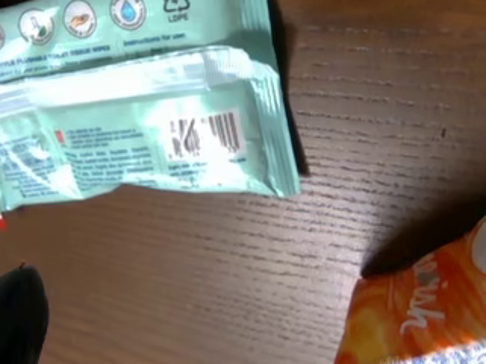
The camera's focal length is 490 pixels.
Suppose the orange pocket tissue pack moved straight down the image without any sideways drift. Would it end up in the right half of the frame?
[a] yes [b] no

a

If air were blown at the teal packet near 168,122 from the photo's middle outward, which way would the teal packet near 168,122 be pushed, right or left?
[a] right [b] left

b

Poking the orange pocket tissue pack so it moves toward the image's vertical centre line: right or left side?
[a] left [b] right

b

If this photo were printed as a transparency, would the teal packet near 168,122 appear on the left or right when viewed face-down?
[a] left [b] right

b

